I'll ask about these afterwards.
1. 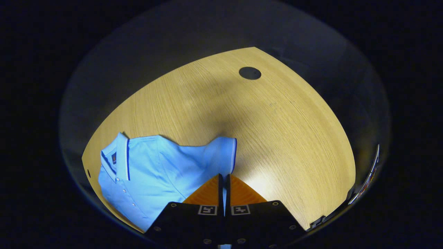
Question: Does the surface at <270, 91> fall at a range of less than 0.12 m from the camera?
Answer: Nope.

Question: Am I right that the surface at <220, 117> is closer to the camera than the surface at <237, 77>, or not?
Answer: Yep.

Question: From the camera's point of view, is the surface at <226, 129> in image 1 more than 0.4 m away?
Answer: Nope.

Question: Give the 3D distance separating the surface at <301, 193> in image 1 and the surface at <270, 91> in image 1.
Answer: 0.256 m.

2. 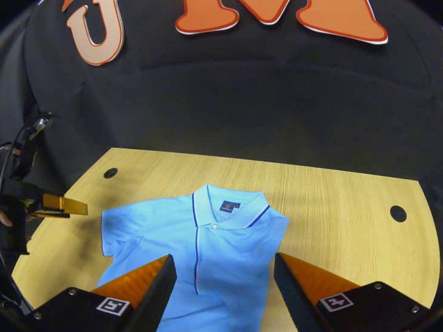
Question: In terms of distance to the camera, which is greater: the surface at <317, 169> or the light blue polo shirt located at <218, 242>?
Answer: The surface at <317, 169>.

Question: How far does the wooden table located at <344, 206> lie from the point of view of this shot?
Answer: 0.378 m.

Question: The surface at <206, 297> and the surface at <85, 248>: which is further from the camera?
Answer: The surface at <85, 248>.

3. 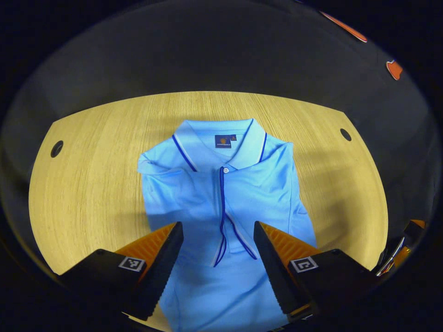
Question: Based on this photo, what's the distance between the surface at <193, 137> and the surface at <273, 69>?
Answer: 0.260 m.

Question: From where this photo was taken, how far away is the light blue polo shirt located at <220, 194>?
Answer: 0.201 m.

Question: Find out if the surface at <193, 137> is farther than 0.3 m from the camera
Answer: Nope.

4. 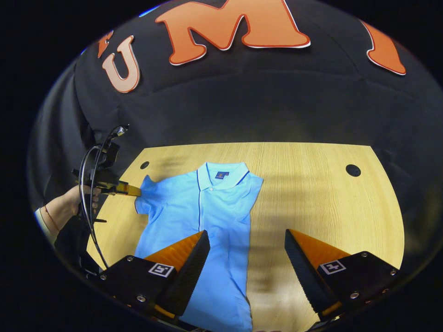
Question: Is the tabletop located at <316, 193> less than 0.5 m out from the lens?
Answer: Yep.

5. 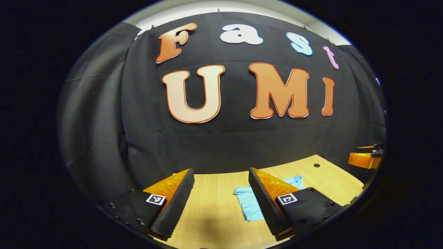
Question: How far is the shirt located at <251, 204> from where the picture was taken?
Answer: 0.360 m.

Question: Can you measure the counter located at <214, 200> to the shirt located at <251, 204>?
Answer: 0.173 m.

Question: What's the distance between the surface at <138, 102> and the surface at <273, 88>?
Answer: 0.754 m.

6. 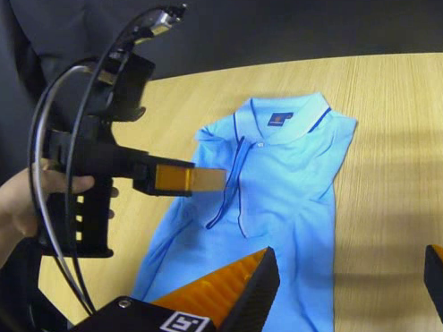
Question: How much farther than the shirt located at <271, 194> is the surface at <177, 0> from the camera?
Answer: 0.112 m.

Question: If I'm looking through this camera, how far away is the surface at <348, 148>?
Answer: 0.376 m.

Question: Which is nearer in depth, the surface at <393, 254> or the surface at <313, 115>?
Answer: The surface at <393, 254>.

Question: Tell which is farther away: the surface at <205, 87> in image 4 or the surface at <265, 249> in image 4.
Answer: The surface at <205, 87> in image 4.

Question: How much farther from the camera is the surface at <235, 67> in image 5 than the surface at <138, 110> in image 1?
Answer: 0.228 m.

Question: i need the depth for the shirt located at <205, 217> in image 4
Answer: 0.363 m.

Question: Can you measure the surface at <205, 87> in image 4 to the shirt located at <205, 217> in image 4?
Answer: 0.423 m.

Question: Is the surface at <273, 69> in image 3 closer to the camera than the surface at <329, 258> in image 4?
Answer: Nope.

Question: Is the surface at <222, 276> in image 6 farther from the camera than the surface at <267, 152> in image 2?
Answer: Nope.

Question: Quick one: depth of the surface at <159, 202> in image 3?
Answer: 0.188 m.

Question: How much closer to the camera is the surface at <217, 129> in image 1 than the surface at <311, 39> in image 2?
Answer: 0.046 m.

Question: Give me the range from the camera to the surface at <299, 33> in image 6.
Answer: 0.481 m.

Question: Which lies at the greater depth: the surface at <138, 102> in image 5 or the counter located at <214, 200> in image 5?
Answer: The surface at <138, 102> in image 5.

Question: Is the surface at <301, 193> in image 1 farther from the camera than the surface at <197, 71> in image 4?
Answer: Nope.

